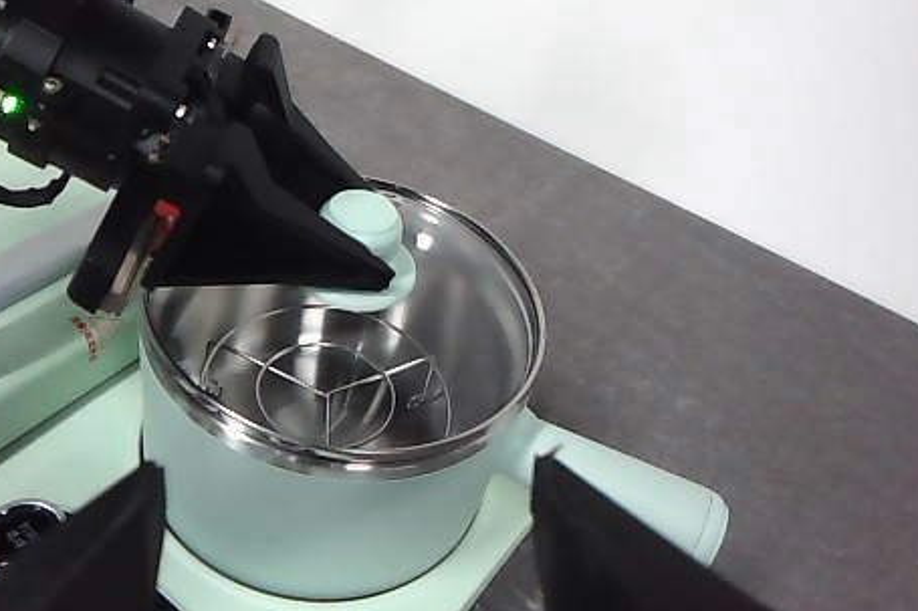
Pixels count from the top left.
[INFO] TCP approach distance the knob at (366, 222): 20.4 centimetres.
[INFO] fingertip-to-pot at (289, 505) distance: 19.9 centimetres.
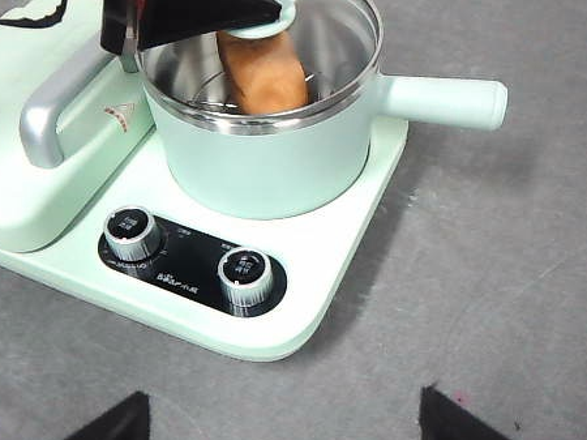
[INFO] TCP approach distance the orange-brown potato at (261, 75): 29.3 centimetres.
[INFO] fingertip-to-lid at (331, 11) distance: 35.4 centimetres.
